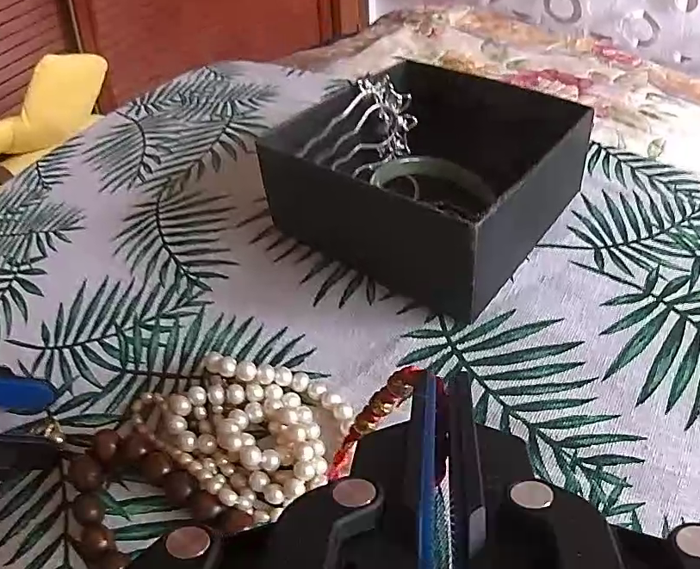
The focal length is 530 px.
Q: Say whether the point at (481,48) sits closer to the lens than the point at (213,299) does.
A: no
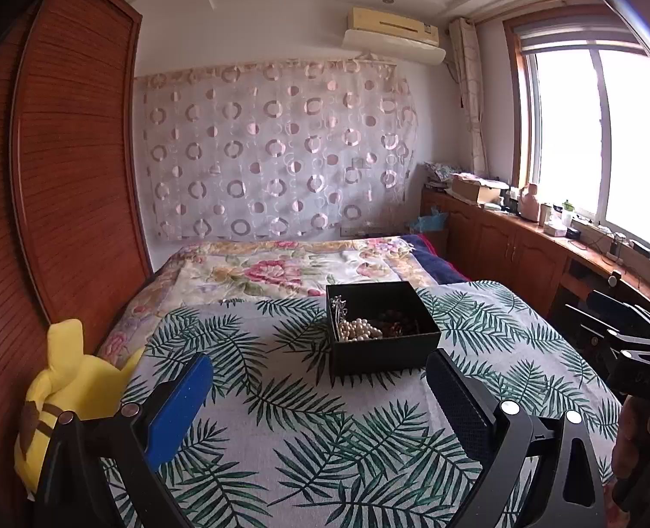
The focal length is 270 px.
Q: Say whether the point at (217,70) sits closer to the lens than the point at (429,95) does.
A: yes
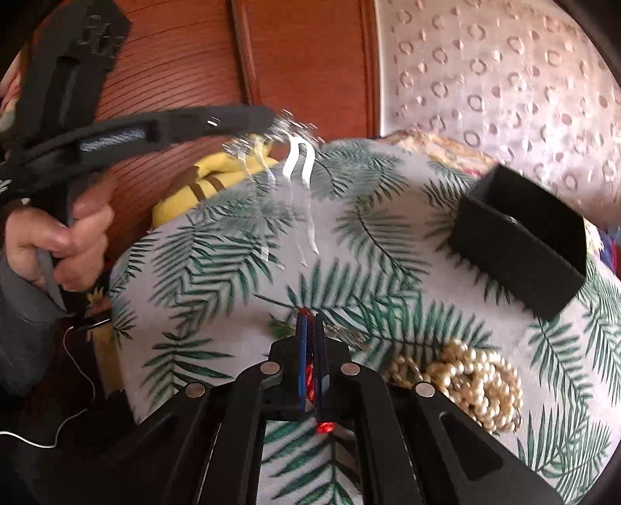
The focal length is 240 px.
Q: Say whether the point at (274,397) sits closer to the lens than the point at (436,329) does.
A: yes
